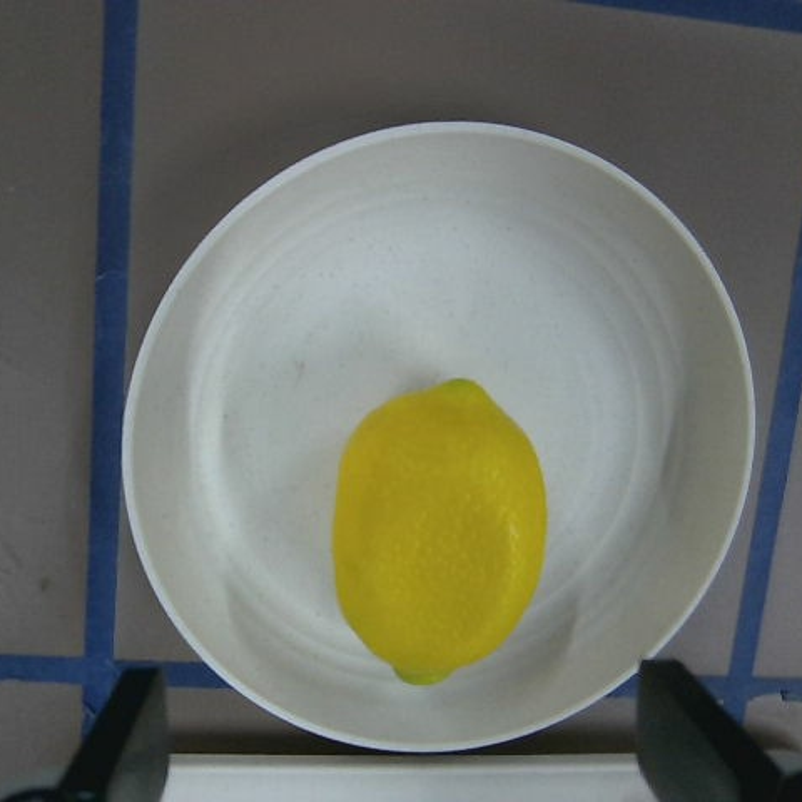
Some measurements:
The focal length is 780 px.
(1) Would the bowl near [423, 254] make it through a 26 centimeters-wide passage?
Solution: yes
